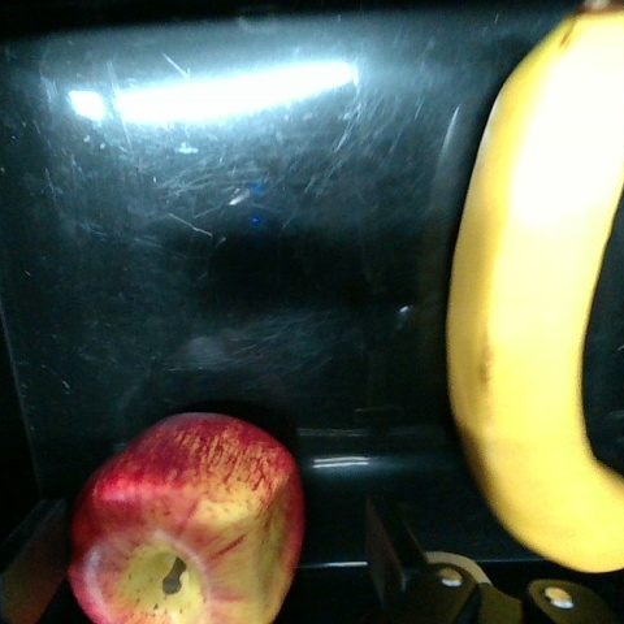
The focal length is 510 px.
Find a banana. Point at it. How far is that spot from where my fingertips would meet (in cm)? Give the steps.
Where the fingertips would meet: pixel (220, 508), depth ~ 16.4 cm
Banana: pixel (541, 299), depth ~ 15.2 cm
Forward = object depth - fingertip depth = 15.2 - 16.4 = -1.2 cm
Right of the fingertips ~ 9.8 cm
Down from the fingertips ~ -6.8 cm
Distance = sqrt(forward**2 + right**2 + down**2) = sqrt((-1.2)**2 + 9.8**2 + (-6.8)**2) = 12.0 cm
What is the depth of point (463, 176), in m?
0.167
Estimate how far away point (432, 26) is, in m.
0.154
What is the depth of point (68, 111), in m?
0.165
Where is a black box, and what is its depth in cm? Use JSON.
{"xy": [222, 260], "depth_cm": 17.8}
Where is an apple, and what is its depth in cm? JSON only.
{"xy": [186, 520], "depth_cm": 13.8}
